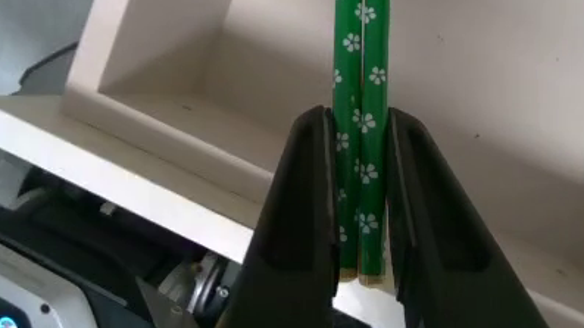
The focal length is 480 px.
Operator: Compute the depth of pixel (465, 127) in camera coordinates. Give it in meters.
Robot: 0.365
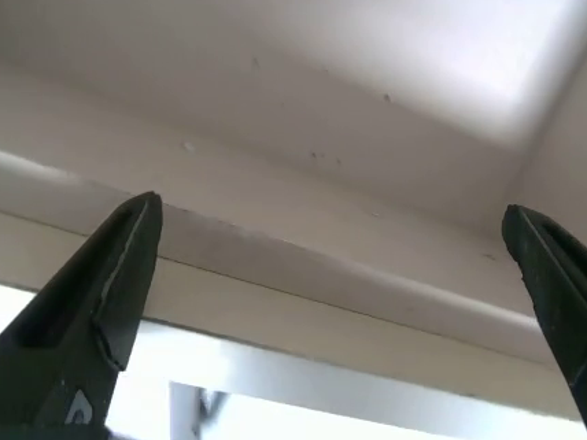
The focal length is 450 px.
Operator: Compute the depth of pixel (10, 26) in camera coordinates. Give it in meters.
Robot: 0.234
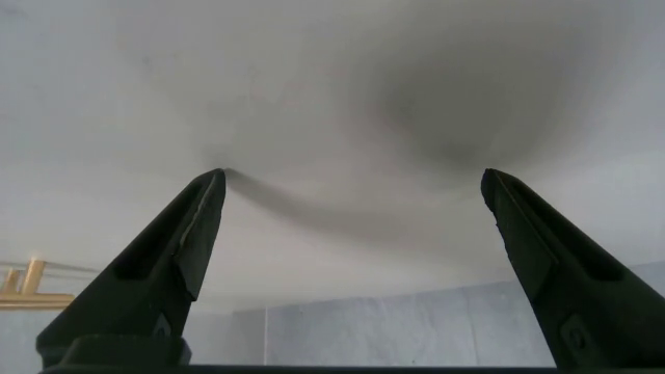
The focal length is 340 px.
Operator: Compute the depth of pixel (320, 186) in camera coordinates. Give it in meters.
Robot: 0.174
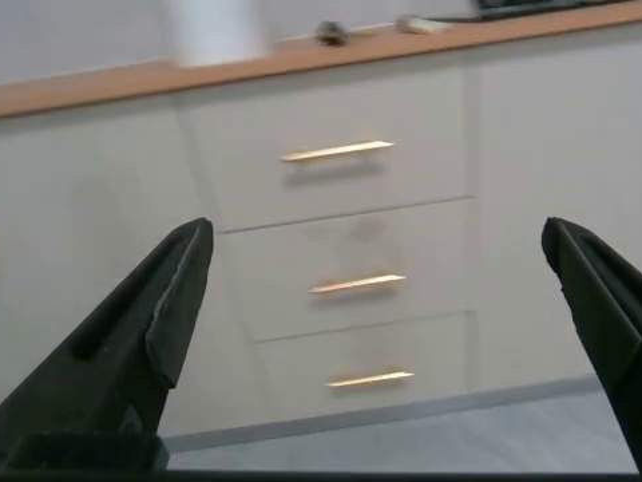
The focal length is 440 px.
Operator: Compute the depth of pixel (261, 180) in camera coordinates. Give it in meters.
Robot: 0.639
